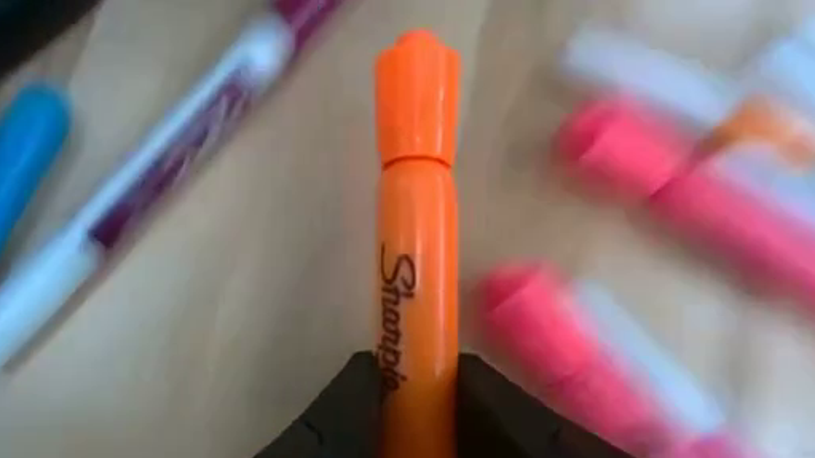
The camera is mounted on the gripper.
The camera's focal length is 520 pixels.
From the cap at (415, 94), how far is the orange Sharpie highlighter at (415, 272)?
3.5cm.

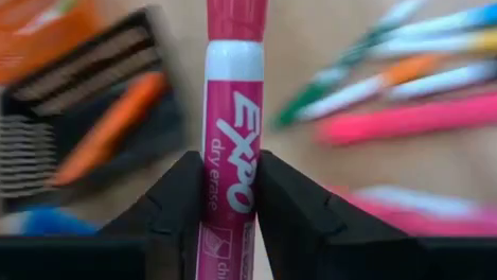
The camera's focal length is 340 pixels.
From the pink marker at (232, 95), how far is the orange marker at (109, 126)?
19.8cm.

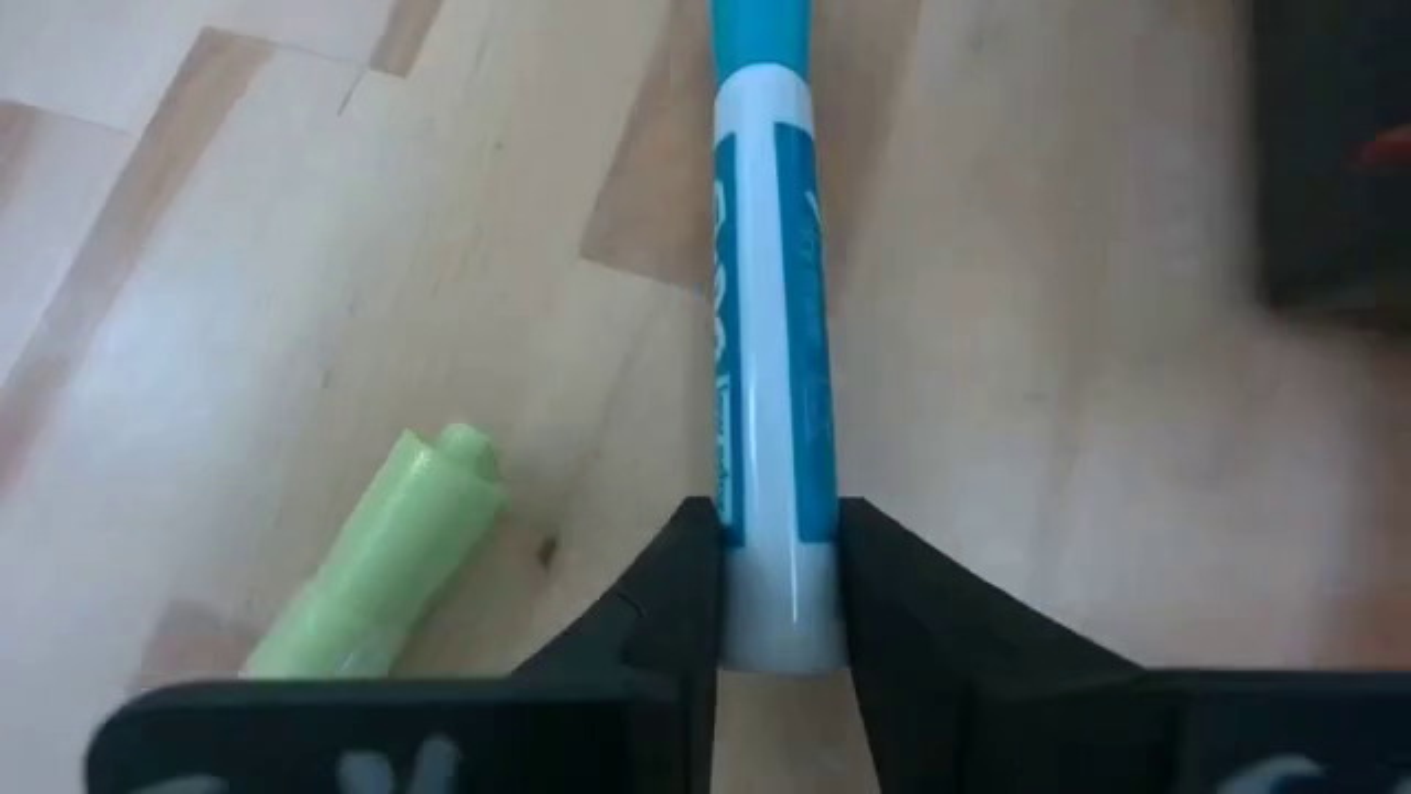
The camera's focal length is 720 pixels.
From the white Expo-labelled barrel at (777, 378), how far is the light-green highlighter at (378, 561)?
6.2cm.

